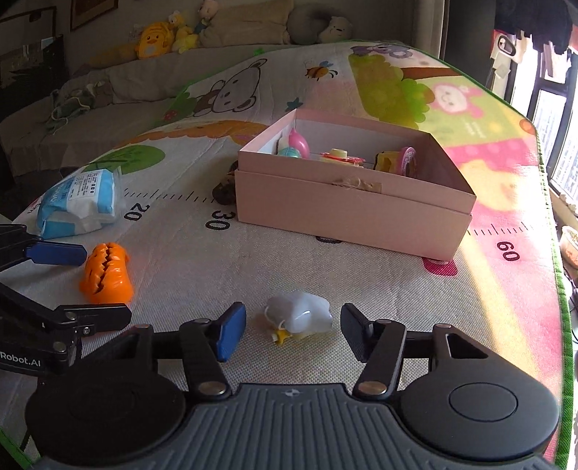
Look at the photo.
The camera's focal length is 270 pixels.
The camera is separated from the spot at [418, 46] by 65.7cm.
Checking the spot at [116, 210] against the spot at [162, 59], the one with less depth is the spot at [116, 210].
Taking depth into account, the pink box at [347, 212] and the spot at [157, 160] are 31.0cm apart.
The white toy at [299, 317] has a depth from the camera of 13.9cm.
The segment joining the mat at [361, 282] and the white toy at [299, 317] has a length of 7.6cm.
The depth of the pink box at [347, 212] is 21.4cm.
